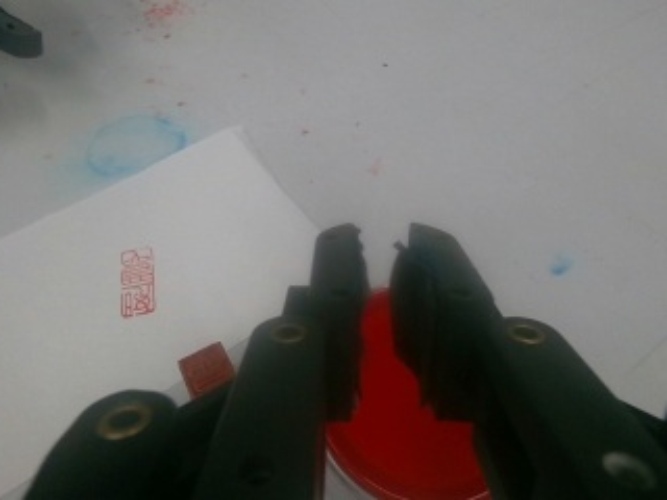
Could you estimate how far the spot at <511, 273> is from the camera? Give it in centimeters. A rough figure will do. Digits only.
19
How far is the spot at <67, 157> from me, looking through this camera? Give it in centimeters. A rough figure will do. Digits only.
22
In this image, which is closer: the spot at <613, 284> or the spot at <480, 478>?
spot at <480, 478>
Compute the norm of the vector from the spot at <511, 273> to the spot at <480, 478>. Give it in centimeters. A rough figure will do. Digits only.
9
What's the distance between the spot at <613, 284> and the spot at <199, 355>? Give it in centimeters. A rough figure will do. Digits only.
17
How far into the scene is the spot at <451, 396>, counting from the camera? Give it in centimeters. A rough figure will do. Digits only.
8
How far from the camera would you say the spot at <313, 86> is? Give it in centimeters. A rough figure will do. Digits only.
26
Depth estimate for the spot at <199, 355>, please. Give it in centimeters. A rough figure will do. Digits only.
17
